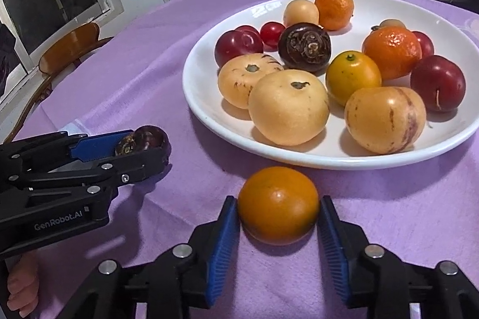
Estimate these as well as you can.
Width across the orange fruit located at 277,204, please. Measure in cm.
Somewhere near 4 centimetres.
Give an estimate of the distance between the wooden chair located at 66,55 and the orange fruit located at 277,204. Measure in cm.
They're about 111 centimetres apart.
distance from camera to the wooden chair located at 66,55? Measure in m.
Estimated at 0.71 metres.
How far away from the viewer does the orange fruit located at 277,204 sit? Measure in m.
Roughly 0.11 metres from the viewpoint.
